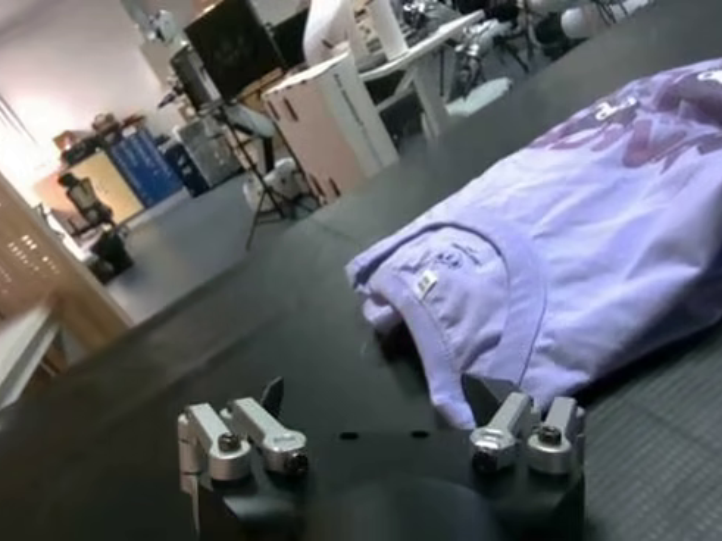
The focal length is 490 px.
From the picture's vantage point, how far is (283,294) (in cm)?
43.4

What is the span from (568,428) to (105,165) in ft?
21.830

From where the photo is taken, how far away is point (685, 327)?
198 millimetres

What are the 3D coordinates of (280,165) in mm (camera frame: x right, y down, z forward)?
(-610, -789, 3652)

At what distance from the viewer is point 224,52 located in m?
1.975

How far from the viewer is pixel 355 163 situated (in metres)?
1.326

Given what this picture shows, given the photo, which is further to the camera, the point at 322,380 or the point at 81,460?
the point at 81,460

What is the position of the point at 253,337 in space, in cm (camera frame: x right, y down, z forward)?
(-8.7, 5.4, 39.2)

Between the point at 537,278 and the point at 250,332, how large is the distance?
0.249m

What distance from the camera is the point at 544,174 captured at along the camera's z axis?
288 millimetres

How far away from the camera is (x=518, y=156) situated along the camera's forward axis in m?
0.323

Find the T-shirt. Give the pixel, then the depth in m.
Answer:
(590,235), 0.241 m

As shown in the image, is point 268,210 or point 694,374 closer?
point 694,374

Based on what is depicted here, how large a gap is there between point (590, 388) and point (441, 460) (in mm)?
86

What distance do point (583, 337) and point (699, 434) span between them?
5.2 centimetres

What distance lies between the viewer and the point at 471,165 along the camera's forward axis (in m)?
0.477

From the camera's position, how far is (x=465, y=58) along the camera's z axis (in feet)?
7.042
